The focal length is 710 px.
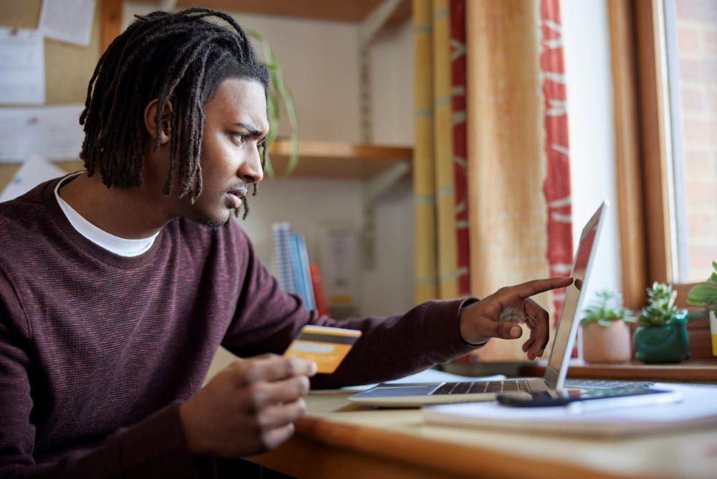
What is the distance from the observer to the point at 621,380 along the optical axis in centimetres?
114

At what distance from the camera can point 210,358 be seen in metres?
1.16

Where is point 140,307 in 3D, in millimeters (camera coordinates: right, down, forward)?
(-324, 100, 1050)

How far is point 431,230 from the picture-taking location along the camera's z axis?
5.66ft

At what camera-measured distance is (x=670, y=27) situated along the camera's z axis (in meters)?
1.51

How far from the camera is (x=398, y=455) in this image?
0.59 meters

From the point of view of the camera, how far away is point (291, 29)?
2146 mm

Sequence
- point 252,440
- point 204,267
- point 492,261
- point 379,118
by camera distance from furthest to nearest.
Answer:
point 379,118 → point 492,261 → point 204,267 → point 252,440

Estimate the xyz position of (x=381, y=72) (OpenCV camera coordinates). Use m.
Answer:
(0.07, -0.52, 2.20)

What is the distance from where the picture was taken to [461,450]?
1.70ft

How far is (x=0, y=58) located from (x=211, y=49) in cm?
102

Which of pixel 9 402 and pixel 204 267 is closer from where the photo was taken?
pixel 9 402

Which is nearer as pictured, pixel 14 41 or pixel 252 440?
pixel 252 440

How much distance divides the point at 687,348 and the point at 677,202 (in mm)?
417

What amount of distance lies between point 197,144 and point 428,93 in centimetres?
84

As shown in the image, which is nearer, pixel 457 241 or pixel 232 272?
pixel 232 272

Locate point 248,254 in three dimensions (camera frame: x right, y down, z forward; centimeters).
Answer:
(-20, 3, 129)

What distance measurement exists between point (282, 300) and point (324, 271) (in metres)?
0.81

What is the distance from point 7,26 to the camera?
1.84m

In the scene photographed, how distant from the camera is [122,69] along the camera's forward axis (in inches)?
41.3

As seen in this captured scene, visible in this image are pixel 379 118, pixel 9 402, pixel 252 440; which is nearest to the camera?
pixel 252 440

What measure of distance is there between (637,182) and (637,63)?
0.88 ft

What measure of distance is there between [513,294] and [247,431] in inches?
19.4
